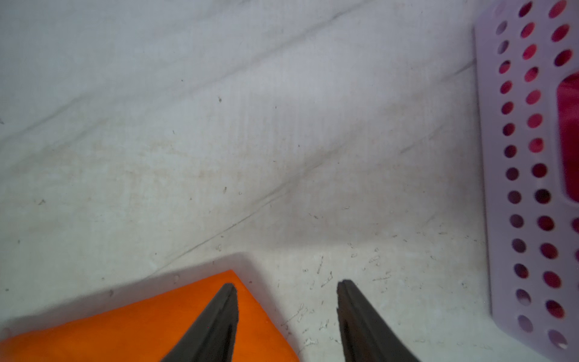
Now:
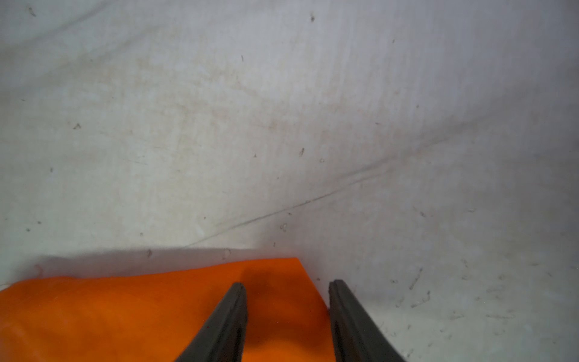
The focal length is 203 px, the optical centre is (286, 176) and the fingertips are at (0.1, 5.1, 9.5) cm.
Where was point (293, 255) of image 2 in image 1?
[229, 268]
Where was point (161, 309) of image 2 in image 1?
[121, 335]
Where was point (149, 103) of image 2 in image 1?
[103, 174]
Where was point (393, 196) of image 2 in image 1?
[294, 208]
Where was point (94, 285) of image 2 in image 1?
[62, 330]
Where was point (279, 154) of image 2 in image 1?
[208, 194]
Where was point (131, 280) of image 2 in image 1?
[96, 318]
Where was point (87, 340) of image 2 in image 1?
out of view
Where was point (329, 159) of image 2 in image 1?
[245, 191]
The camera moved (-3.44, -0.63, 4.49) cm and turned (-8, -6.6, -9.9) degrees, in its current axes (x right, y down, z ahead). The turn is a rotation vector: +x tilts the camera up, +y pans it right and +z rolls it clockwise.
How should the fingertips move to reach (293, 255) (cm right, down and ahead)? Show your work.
Same point in image 1: (229, 268)
Lens distortion: small
With the camera's turn undone = (229, 268) rotated by (8, 6.6, 9.9) degrees = (244, 226)
Shift in x = 244 - 293 = -49 px
Pixels from centre = 244 - 286 = -42 px
Depth = (focal length × move right - pixels from centre × move ahead) / shift = (203 × (-3.44) - (-42) × 4.49) / (-49) = (-698.32 - (-188.58)) / (-49) = -509.74 / (-49) = 10.4 cm
Right of the camera ≈ 0.4 cm
Down from the camera ≈ 3.8 cm
Offset = (right, down, depth) - fingertips = (0.4, 3.8, 10.4) - (0.1, 5.1, 9.5) = (0.3, -1.3, 0.9) cm
If I closed now, would that point be between the fingertips? maybe
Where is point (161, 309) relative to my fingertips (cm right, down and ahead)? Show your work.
Same point in image 1: (121, 335)
Lens distortion: small
With the camera's turn undone = (121, 335) rotated by (8, 6.6, 9.9) degrees = (149, 260)
Shift in y = 260 - 309 = -49 px
Pixels from centre = 260 - 176 = 84 px
Depth = (focal length × move down - pixels from centre × move ahead) / shift = (203 × (-0.63) - 84 × 4.49) / (-49) = (-127.89 - 377.16) / (-49) = -505.05 / (-49) = 10.3 cm
Right of the camera ≈ -6.4 cm
Down from the camera ≈ 6.3 cm
Offset = (right, down, depth) - fingertips = (-6.4, 6.3, 10.3) - (0.1, 5.1, 9.5) = (-6.5, 1.2, 0.8) cm
If I closed now, would that point be between the fingertips? no
